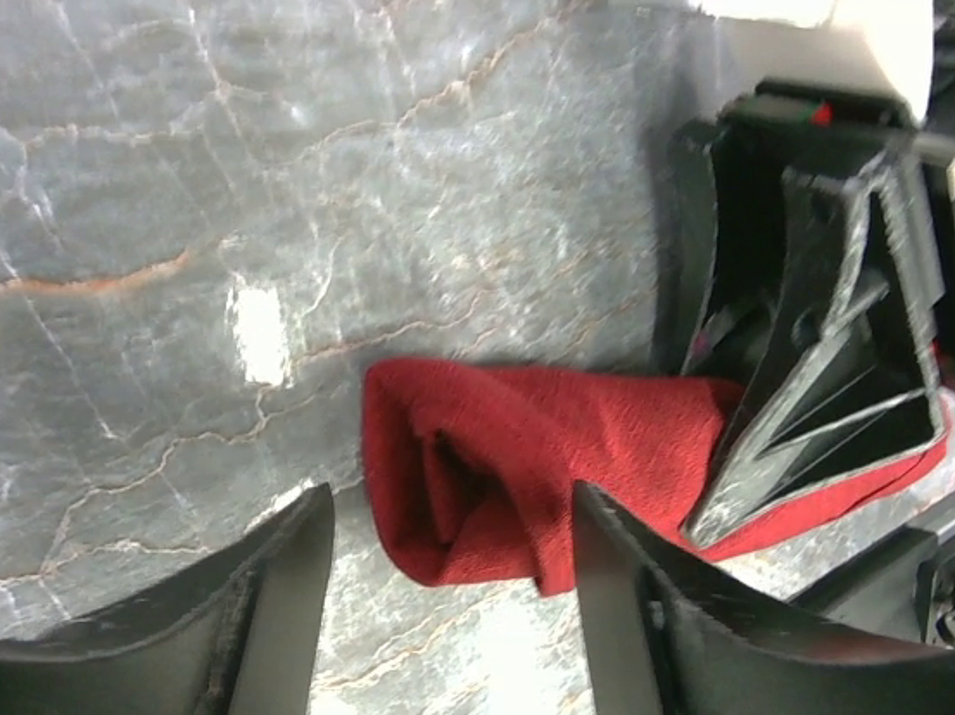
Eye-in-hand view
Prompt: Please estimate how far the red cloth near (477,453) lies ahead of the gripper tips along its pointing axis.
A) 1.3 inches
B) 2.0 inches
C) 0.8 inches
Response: C

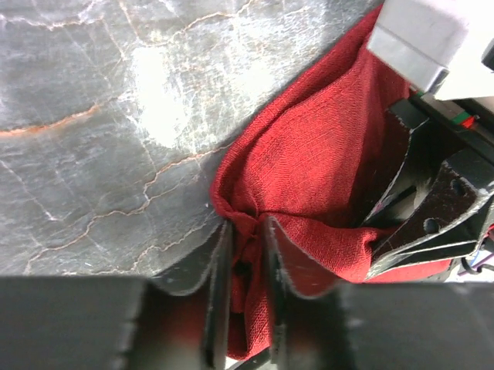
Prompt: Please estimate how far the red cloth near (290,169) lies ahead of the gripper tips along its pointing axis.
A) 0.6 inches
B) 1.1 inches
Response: B

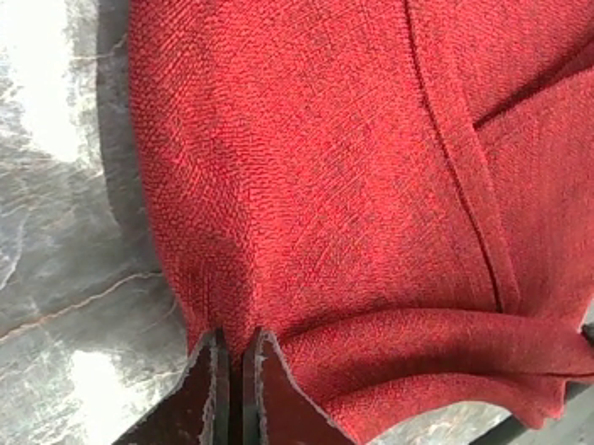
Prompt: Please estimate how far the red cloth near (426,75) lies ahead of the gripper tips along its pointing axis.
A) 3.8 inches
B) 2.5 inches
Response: B

